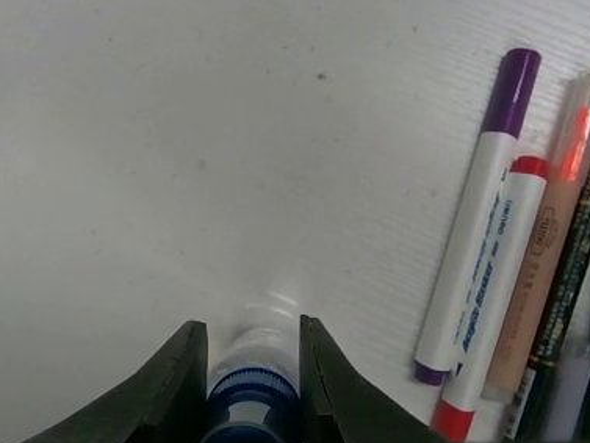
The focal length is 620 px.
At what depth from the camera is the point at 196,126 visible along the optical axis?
240mm

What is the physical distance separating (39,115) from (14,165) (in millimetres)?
23

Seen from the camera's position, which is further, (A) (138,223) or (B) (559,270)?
(A) (138,223)

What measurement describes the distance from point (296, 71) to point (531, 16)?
86 mm

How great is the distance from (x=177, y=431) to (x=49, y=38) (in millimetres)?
202

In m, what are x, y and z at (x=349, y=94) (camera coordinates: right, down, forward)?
(0.020, -0.047, 0.233)

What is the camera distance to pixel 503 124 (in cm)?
21.9

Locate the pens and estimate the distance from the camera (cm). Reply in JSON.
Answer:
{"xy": [509, 249], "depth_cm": 21.6}

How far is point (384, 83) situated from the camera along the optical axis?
0.761 feet

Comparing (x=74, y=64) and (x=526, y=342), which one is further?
(x=74, y=64)

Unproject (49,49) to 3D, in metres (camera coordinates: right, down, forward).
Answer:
(-0.099, -0.069, 0.248)

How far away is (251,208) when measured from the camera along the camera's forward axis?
237 millimetres

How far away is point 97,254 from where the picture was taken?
245 mm

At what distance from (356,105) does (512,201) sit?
66mm

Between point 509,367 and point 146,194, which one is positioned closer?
point 509,367

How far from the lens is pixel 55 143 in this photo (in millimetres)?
247

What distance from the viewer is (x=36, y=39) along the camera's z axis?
24.9 cm

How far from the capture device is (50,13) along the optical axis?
0.25 meters
